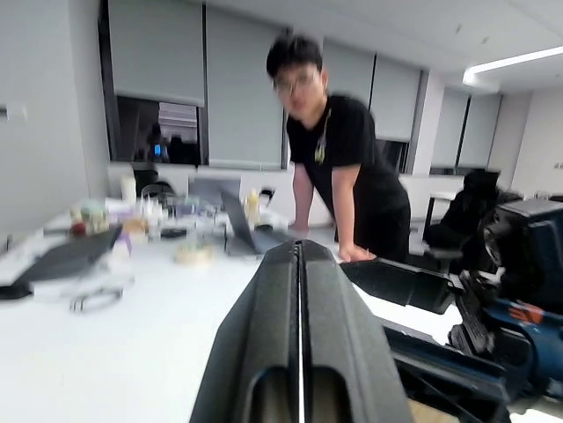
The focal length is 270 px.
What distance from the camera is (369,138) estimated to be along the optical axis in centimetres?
101.0

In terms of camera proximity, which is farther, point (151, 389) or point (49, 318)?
point (49, 318)

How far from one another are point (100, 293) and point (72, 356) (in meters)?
0.231

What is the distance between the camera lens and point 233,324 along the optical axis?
2.54 inches

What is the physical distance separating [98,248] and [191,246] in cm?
25.8

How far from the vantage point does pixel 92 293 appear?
0.665 metres

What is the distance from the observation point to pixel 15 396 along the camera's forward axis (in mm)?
372

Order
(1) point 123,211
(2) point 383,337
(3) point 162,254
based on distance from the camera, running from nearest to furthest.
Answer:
1. (2) point 383,337
2. (3) point 162,254
3. (1) point 123,211

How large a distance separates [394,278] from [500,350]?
68 mm

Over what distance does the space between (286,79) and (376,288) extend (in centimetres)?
89.0

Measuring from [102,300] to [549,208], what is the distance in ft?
2.597

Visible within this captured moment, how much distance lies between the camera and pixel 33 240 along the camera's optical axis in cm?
96.7

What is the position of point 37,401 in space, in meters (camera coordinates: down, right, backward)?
(0.242, -0.359, -0.369)

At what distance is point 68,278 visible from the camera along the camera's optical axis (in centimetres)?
72.3

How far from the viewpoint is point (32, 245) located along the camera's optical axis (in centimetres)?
91.7

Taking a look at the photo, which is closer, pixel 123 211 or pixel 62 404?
pixel 62 404

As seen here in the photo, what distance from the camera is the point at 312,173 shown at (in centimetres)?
116.3

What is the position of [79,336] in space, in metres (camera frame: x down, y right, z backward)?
(0.204, -0.406, -0.511)

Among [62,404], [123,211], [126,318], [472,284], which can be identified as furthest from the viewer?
[123,211]

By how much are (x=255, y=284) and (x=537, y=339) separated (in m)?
0.169

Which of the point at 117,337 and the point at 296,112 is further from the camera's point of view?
the point at 296,112

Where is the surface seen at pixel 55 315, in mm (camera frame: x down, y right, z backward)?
(183, -499, -565)

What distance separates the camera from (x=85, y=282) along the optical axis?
713mm
